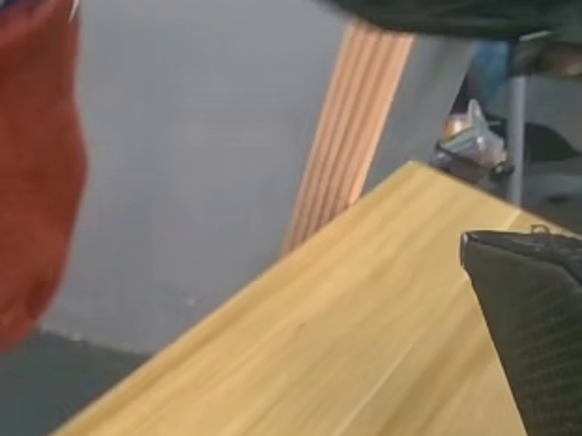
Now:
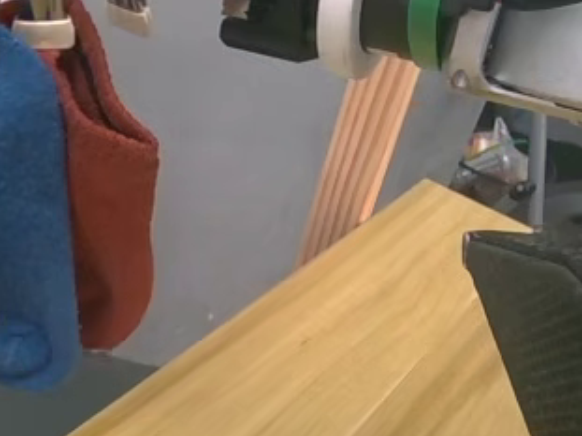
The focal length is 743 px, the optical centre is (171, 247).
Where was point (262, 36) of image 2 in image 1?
moved
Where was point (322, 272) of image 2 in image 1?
[314, 255]
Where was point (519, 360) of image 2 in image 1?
on the gripper
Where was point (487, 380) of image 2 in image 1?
[483, 361]
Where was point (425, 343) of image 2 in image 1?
[420, 326]
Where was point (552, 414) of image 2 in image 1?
on the gripper
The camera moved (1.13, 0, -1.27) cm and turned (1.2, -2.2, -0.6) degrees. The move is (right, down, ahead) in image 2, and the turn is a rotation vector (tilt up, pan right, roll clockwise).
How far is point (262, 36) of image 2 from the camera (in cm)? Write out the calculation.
In image 1: it moved, so can't triangulate
Depth ≈ 22.5 cm
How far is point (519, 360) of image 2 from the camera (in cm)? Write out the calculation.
In image 1: it moves with the camera, so can't triangulate
Depth ≈ 9.6 cm
